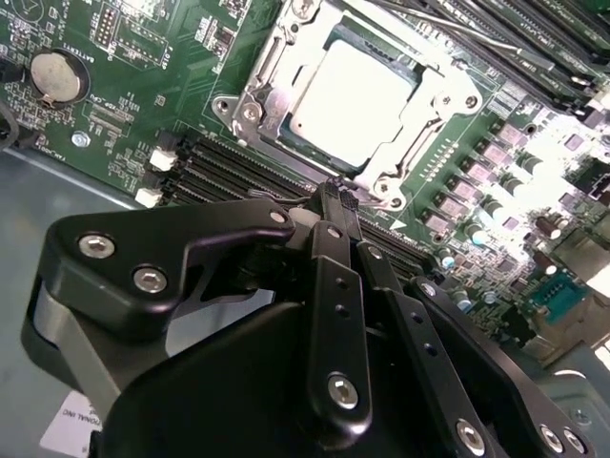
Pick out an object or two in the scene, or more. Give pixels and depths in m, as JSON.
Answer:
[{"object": "thin metal locking lever", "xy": [447, 23], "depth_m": 0.148}, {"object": "coin battery", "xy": [60, 76], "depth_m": 0.156}, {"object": "cpu cover", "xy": [270, 74], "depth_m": 0.155}]

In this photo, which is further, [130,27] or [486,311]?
[486,311]

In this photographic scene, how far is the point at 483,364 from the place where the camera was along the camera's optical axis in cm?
9.6

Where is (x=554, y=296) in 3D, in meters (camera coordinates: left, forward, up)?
(-0.138, 0.206, -0.039)

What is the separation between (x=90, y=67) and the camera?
0.160m

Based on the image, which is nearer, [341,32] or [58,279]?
[58,279]

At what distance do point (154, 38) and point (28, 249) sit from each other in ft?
0.415

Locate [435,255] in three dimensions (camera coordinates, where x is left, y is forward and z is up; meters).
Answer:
(-0.071, 0.203, -0.016)

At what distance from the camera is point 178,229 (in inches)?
3.47

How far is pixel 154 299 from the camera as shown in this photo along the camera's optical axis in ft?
0.225

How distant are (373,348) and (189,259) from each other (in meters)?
0.048

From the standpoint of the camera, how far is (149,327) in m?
0.070

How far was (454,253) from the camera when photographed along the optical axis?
0.202m

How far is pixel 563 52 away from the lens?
0.151 meters

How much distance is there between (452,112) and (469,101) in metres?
0.011

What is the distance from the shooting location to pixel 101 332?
2.71 inches

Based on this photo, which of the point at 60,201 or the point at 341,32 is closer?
the point at 341,32

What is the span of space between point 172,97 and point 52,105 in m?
0.051
